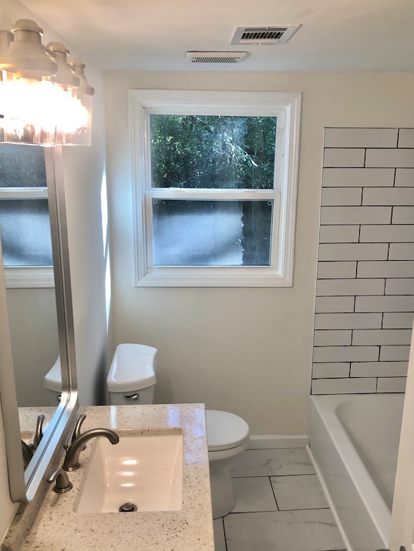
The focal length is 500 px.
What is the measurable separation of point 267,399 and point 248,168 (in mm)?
1390

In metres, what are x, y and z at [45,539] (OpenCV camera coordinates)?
(-0.43, 0.70, 1.32)

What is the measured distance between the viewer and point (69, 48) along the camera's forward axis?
1989mm

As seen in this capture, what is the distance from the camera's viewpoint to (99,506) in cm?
163

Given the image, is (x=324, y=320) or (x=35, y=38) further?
(x=324, y=320)

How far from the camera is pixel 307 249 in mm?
2866

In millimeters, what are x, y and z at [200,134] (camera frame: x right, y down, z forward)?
(-34, -784, 2819)

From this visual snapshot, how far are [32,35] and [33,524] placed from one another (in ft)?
4.14

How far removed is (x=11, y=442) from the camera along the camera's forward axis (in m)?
1.25

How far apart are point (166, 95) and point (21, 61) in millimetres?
1579

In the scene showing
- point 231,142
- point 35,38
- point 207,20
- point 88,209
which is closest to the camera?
point 35,38

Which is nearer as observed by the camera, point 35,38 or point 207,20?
point 35,38

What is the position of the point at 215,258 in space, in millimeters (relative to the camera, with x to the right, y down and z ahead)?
(50, -97, 2963)

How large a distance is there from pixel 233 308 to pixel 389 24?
1.69m

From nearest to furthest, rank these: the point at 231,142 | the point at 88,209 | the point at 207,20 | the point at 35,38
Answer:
the point at 35,38, the point at 207,20, the point at 88,209, the point at 231,142

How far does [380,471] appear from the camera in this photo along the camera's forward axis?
2838mm

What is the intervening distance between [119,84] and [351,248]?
1.54 metres

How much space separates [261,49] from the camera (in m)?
2.10

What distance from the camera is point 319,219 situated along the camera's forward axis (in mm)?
2823

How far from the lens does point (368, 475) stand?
91.4 inches

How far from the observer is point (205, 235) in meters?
2.93

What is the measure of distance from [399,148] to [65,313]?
1.99 meters
